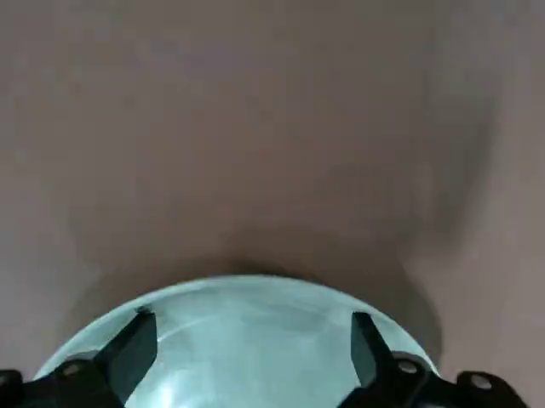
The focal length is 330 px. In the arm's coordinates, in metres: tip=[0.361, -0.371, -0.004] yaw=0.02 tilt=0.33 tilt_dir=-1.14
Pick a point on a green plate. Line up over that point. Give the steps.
Green plate: pixel (248, 341)
Where the gripper would land: (256, 315)
Gap right in the picture: about -0.005 m
Gap up in the picture: about -0.009 m
Picture right, in the arm's axes = (cos(yaw), sin(yaw)) = (cos(0.02), sin(0.02)) = (1.000, 0.020)
Picture up, in the arm's axes = (-sin(yaw), cos(yaw)) = (-0.020, 1.000)
Move = gap right * picture right + gap up * picture up = -0.005 * (1.000, 0.020) + (-0.009) * (-0.020, 1.000) = (-0.005, -0.009) m
Goal = tip + move = (0.361, -0.371) + (-0.005, -0.009) = (0.356, -0.380) m
Distance to move = sqrt((-0.005)^2 + (-0.009)^2) = 0.010 m
Lined up before the move (within 0.02 m)? 0.010 < 0.02, so yes
